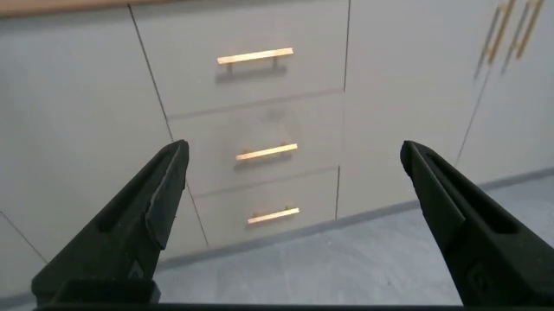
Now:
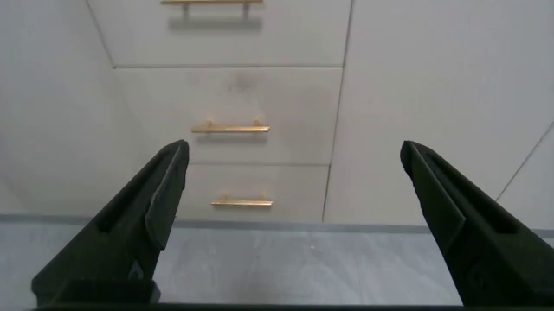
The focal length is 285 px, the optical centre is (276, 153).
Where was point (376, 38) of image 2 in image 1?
[363, 66]
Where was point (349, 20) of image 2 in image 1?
[344, 57]
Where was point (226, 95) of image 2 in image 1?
[260, 126]
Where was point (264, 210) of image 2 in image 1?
[289, 218]
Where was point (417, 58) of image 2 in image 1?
[389, 75]
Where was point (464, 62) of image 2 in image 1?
[417, 73]
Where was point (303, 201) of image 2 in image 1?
[319, 203]
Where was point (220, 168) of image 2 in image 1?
[252, 189]
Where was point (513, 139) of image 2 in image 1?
[455, 118]
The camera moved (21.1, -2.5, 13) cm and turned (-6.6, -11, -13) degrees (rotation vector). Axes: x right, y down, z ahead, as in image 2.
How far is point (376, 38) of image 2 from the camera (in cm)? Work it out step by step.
Match in image 1: (363, 66)
Lens distortion: small
Without the rotation = (363, 66) rotated by (6.6, 11, 13) degrees = (457, 51)
Shift in x = 457 - 376 = 81 px
Pixels from centre = 457 - 276 = 181 px
Depth = (focal length * move right - pixels from centre * move ahead) / shift = (285 * 21.1 - 181 * 13) / 81 = (6013.5 - 2353) / 81 = 3660.5 / 81 = 45.2 cm
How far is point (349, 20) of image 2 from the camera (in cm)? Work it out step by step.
Match in image 1: (344, 57)
Lens distortion: small
Without the rotation = (344, 57) rotated by (6.6, 11, 13) degrees = (437, 37)
Shift in x = 437 - 349 = 88 px
Pixels from centre = 437 - 276 = 161 px
Depth = (focal length * move right - pixels from centre * move ahead) / shift = (285 * 21.1 - 161 * 13) / 88 = (6013.5 - 2093) / 88 = 3920.5 / 88 = 44.6 cm
